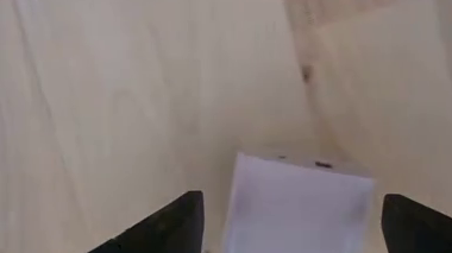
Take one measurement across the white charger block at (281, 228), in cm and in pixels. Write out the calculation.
Real size ≈ 4.0 cm
Opposite edges: (226, 219), (362, 243)
Apparent size = √((362 - 226)² + (243 - 219)²) = 138 px
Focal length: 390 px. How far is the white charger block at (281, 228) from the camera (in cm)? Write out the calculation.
Depth = focal length · real size / apparent size = 390 · 4.0 / 138 = 11.3 cm
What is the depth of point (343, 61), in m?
0.13
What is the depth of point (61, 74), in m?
0.14
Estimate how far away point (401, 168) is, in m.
0.13
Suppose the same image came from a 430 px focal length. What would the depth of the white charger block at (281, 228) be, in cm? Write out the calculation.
Depth = focal length · real size / apparent size = 430 · 4.0 / 138 = 12.5 cm
